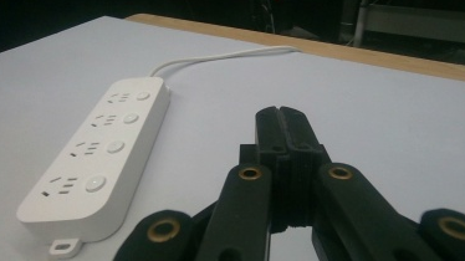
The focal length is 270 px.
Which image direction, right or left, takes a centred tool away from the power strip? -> Right
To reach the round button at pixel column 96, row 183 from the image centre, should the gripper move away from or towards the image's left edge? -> Towards
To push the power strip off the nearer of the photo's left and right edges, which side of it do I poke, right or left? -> Right
